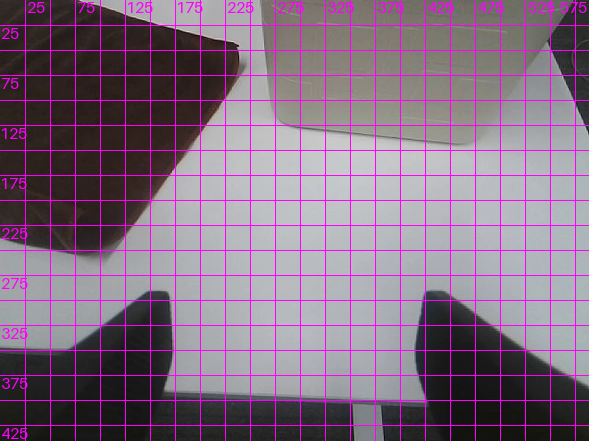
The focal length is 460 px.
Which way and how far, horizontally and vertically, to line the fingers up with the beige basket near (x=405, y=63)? right by 0.089m and up by 0.047m
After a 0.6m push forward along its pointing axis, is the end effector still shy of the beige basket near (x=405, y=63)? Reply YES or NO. NO
